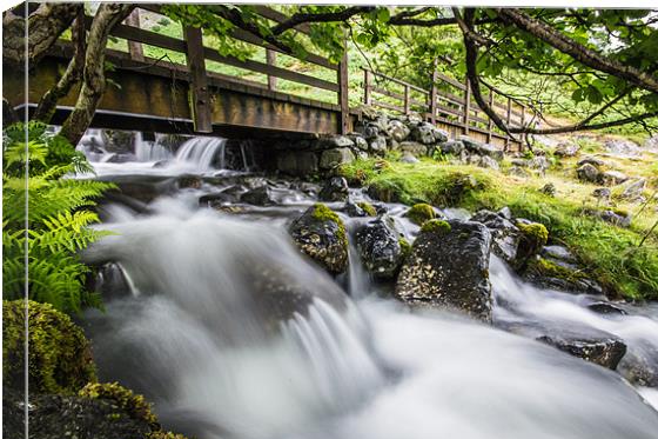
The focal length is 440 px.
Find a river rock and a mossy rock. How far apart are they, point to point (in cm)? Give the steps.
River rock: at (449, 268), depth ≈ 277.7 cm
Mossy rock: at (121, 400), depth ≈ 168.3 cm
Offset across the image ≈ 151.3 cm
Depth offset = 277.7 − 168.3 = 109.4 cm
Distance = √(offset across the image² + depth offset²) = √(151.3² + 109.4²) = 186.7 cm
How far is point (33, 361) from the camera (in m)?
1.622
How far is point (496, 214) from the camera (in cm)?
300.4
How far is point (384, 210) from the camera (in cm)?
335.1
